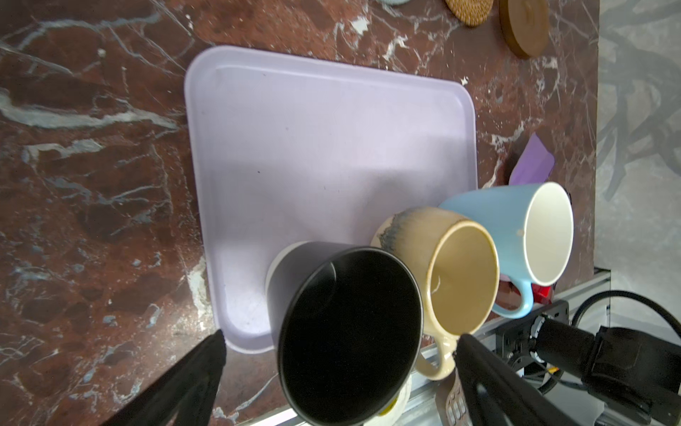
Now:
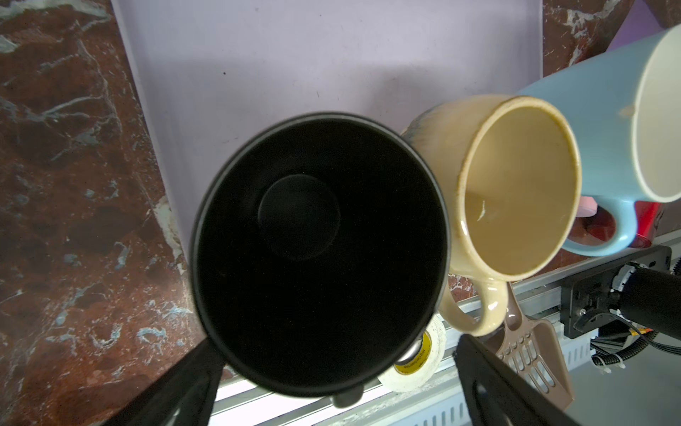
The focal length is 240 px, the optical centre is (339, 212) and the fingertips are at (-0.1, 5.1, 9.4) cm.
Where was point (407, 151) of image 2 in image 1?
[401, 268]
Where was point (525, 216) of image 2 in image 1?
[467, 289]
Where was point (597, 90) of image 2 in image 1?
[505, 215]
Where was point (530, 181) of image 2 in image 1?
[470, 266]
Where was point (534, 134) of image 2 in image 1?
[472, 241]
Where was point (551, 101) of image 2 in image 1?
[480, 221]
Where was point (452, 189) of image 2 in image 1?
[423, 279]
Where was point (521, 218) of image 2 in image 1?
[465, 291]
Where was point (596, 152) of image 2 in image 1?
[506, 252]
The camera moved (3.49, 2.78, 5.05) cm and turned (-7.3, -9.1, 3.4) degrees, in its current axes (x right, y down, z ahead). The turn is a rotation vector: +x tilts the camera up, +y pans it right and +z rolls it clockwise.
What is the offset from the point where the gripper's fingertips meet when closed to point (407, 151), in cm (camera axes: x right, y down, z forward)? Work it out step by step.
Match in image 1: (401, 268)
Lens distortion: small, but non-square pixels can throw off triangulation
Estimated depth ~ 7.8 cm
Right of the camera = (x - centre x) * depth / focal length = (407 - 339) * 7.8 / 240 = 2.2 cm
Down from the camera = (y - centre y) * depth / focal length = (151 - 212) * 7.8 / 240 = -2.0 cm
Offset = (right, down, depth) - fingertips = (2.2, -2.0, 7.8) - (-0.1, 5.1, 9.4) = (2.3, -7.1, -1.6) cm
Between the fingers? no
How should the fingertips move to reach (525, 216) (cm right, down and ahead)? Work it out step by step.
Match in image 1: (467, 289)
Lens distortion: small, but non-square pixels can throw off triangulation
Estimated depth ~ 14.9 cm
Right of the camera = (x - centre x) * depth / focal length = (525 - 339) * 14.9 / 240 = 11.5 cm
Down from the camera = (y - centre y) * depth / focal length = (216 - 212) * 14.9 / 240 = 0.2 cm
Offset = (right, down, depth) - fingertips = (11.5, 0.2, 14.9) - (-0.1, 5.1, 9.4) = (11.6, -4.9, 5.5) cm
Between the fingers? no
